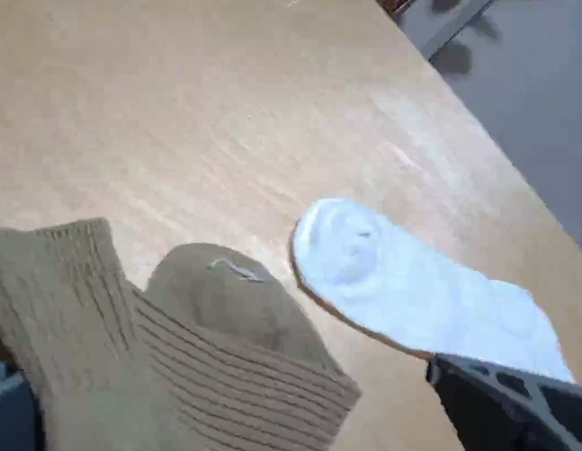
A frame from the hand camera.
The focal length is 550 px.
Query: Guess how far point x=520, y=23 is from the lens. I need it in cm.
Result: The depth is 163.6 centimeters.
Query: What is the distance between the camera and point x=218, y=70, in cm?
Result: 28.2 centimeters, roughly.
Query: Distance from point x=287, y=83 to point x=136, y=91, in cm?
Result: The distance is about 10.7 centimeters.
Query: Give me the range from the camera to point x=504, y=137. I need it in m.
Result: It's roughly 1.777 meters from the lens.
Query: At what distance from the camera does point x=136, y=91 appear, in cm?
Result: Somewhere near 23.6 centimeters.
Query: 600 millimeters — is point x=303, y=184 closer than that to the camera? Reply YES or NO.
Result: YES
